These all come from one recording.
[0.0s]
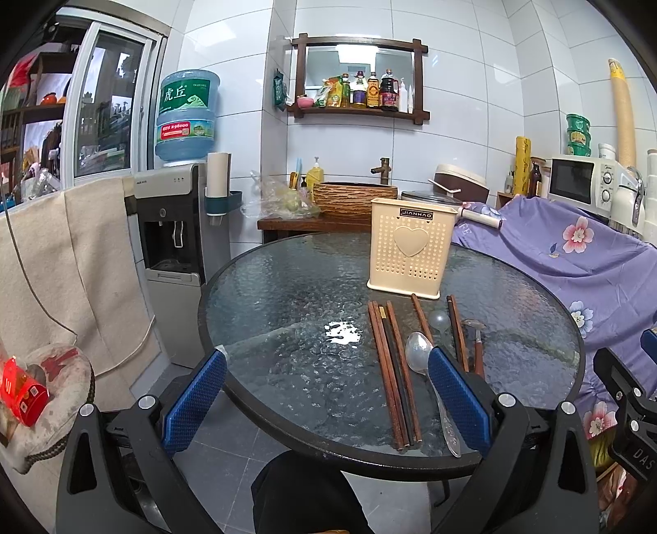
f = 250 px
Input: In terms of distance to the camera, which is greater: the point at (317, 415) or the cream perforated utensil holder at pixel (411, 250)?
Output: the cream perforated utensil holder at pixel (411, 250)
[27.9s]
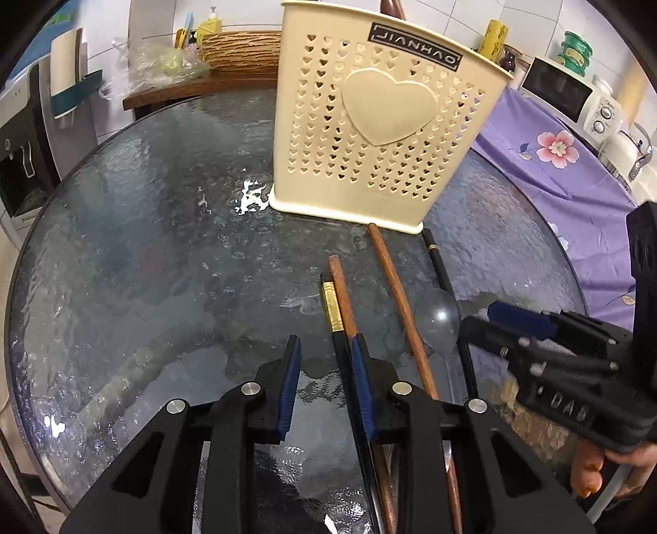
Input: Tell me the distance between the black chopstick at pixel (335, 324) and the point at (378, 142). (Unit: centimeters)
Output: 11.6 cm
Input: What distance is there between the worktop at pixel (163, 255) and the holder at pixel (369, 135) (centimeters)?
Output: 16.0 cm
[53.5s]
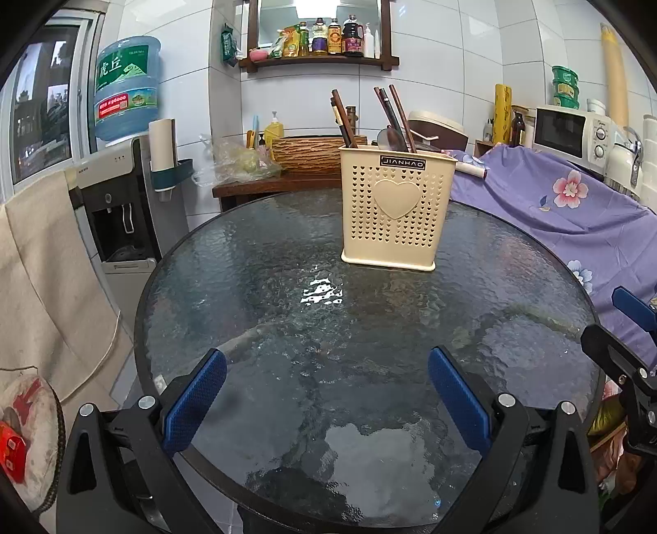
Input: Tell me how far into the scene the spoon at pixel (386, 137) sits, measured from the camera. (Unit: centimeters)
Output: 29.4 cm
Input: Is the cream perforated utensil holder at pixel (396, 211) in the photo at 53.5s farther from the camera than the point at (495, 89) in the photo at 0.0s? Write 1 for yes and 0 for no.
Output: 0
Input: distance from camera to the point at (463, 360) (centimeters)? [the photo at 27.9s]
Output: 14.6 cm
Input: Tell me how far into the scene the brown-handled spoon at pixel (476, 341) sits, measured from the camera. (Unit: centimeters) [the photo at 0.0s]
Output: 27.5 cm
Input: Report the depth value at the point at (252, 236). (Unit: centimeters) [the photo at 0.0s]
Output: 108.6 cm
